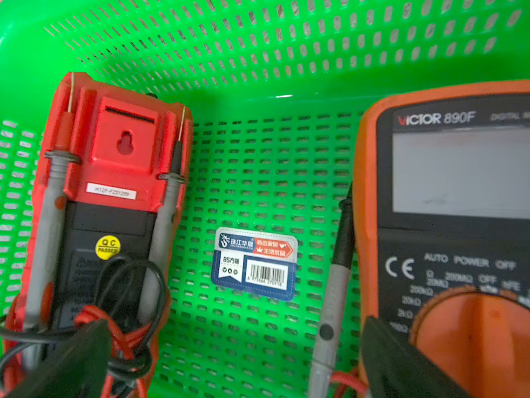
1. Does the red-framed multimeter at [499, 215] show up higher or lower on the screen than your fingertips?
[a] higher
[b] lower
[a]
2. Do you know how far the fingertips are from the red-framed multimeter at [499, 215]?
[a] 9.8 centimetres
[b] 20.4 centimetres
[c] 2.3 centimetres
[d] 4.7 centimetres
[a]
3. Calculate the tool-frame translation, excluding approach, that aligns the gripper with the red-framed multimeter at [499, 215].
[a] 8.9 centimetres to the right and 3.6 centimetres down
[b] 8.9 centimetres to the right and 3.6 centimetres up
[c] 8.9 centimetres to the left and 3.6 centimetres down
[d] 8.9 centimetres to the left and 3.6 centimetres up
[b]
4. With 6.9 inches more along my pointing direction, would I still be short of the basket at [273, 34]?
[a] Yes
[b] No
[b]
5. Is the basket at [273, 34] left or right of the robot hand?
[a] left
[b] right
[b]
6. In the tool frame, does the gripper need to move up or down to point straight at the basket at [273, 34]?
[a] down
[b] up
[b]
